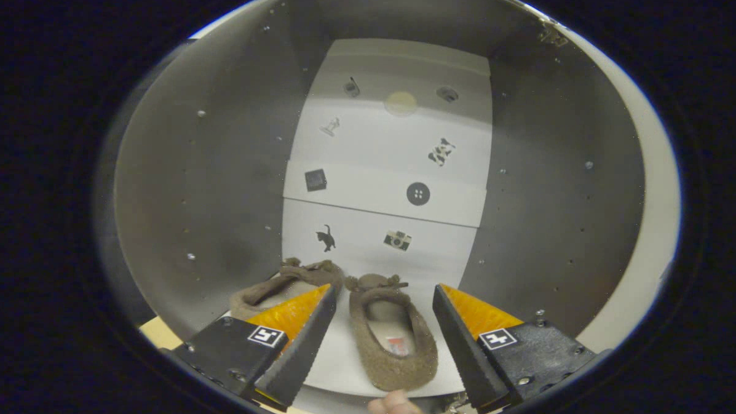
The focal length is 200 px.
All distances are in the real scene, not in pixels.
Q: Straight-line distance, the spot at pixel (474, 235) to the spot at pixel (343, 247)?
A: 9.0 in
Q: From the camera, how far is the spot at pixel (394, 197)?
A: 12.3 in
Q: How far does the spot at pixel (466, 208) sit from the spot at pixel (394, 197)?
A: 4.9 in
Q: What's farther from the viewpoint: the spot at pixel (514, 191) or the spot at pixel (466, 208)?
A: the spot at pixel (466, 208)
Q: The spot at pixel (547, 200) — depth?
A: 5.6 in
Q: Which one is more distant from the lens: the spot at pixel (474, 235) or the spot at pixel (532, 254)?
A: the spot at pixel (474, 235)
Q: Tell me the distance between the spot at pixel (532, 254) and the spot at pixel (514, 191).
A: 4.1 in
